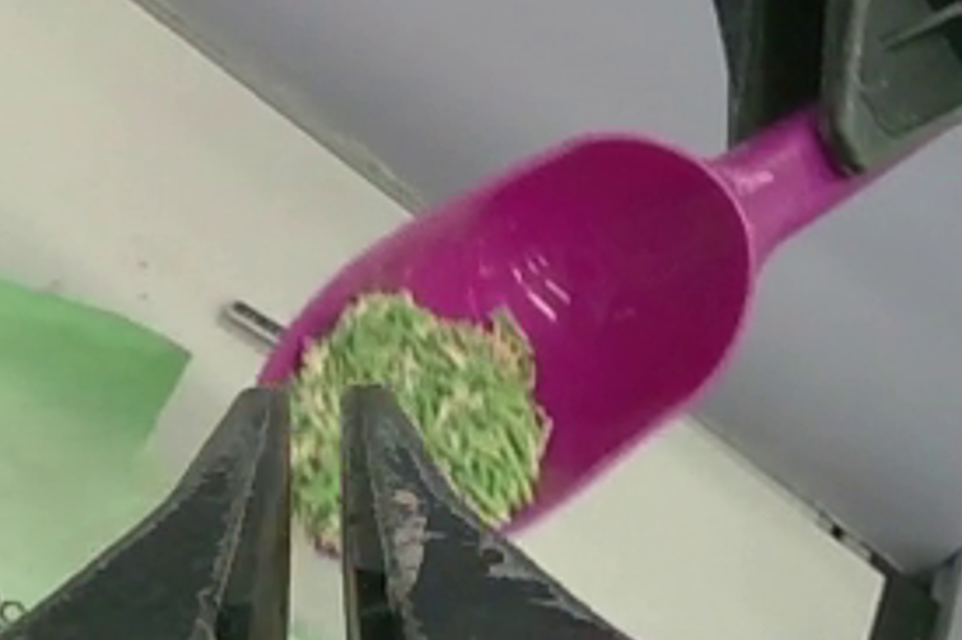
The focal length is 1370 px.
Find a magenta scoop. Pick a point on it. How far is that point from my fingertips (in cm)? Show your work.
Where the fingertips would meet: pixel (310, 411), depth: about 14.9 cm
Magenta scoop: pixel (627, 246), depth: about 27.7 cm
Ahead = object depth - fingertip depth = 27.7 - 14.9 = 12.8 cm
Right of the fingertips: about 6.2 cm
Down from the fingertips: about -1.7 cm
Distance = sqrt(ahead^2 + right^2 + down^2) = sqrt(12.8^2 + 6.2^2 + (-1.7)^2) = 14.3 cm
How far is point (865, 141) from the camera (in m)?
0.297
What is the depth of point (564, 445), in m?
0.261
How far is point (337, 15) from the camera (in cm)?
93.1
